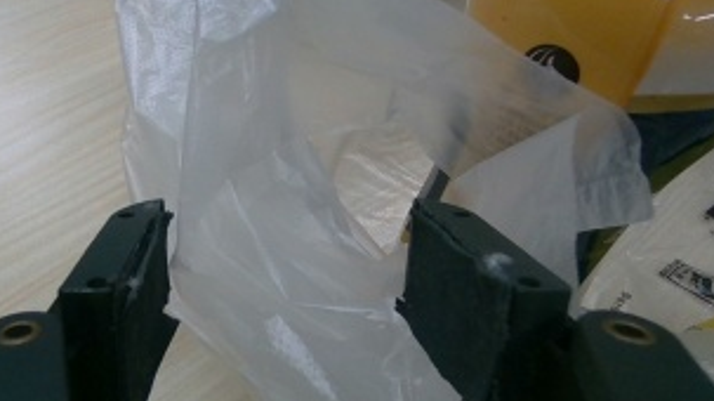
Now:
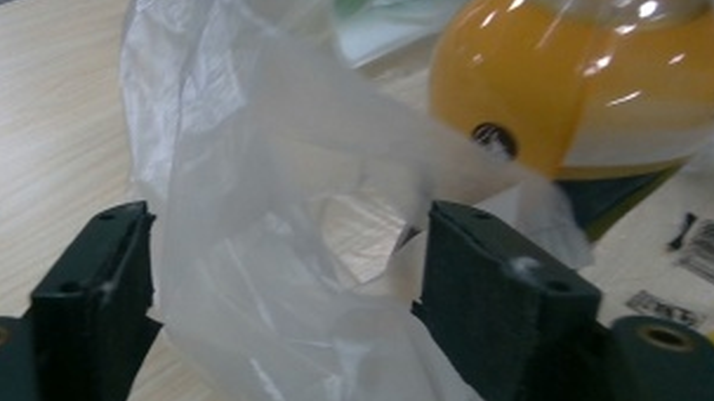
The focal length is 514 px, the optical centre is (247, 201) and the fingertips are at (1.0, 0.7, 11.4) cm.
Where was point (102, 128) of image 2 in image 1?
[99, 81]
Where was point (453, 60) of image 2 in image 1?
out of view
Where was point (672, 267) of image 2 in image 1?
[710, 236]
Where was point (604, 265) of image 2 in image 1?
[640, 230]
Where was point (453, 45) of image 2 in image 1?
out of view
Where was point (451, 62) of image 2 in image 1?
out of view
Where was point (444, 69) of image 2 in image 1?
out of view
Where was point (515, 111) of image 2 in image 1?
[578, 31]
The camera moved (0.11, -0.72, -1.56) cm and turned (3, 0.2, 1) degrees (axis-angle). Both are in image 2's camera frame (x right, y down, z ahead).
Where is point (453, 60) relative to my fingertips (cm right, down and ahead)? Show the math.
In image 1: out of view, so can't triangulate
Depth ≈ 11.9 cm
Right of the camera = (x − centre x) × depth ÷ focal length = (453 − 247) × 11.9 ÷ 514 = 4.8 cm
Down from the camera = (y − centre y) × depth ÷ focal length = (60 − 201) × 11.9 ÷ 514 = -3.3 cm
From the fingertips = (right, down, depth) − fingertips = (4.8, -3.3, 11.9) − (1.0, 0.7, 11.4) = (3.8, -4.0, 0.5) cm
Would closing now pinch that exact spot? no
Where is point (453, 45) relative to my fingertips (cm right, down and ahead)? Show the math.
In image 1: out of view, so can't triangulate
Depth ≈ 12.0 cm
Right of the camera = (x − centre x) × depth ÷ focal length = (453 − 247) × 12.0 ÷ 514 = 4.8 cm
Down from the camera = (y − centre y) × depth ÷ focal length = (45 − 201) × 12.0 ÷ 514 = -3.6 cm
From the fingertips = (right, down, depth) − fingertips = (4.8, -3.6, 12.0) − (1.0, 0.7, 11.4) = (3.8, -4.3, 0.6) cm
Would closing now pinch that exact spot? no
